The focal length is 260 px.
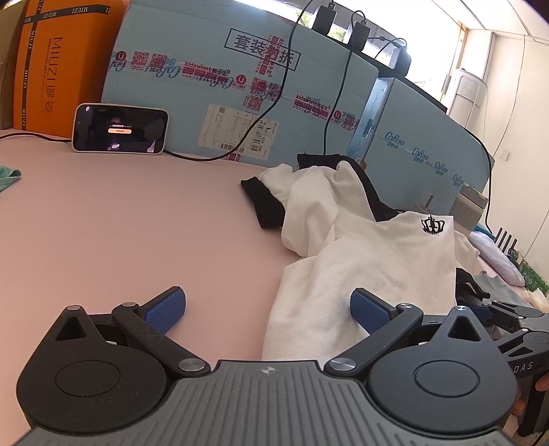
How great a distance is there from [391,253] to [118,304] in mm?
261

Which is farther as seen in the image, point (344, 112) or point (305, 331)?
point (344, 112)

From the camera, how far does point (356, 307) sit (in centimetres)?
13.1

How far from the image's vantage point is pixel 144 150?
0.35 meters

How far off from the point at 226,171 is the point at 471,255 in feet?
1.29

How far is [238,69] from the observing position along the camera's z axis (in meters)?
0.35

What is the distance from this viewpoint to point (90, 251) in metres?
0.16

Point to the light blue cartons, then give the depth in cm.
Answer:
(212, 103), 37.0 cm

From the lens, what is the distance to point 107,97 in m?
0.30

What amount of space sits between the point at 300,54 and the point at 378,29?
4068mm

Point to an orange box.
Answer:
[65,62]

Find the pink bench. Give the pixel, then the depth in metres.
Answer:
(103, 240), 0.172 metres

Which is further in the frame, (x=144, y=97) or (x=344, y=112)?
(x=344, y=112)

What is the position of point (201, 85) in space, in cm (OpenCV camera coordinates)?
(-10.1, -22.3, 34.7)

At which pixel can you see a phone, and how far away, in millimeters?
(119, 127), 312 millimeters

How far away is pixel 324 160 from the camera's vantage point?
1.214 ft

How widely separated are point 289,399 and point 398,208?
0.63m

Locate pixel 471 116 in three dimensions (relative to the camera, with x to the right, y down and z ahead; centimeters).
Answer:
(159.7, -87.8, 137.0)

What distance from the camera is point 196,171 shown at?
0.35 meters

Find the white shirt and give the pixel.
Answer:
(360,267)

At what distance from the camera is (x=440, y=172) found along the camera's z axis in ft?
1.76
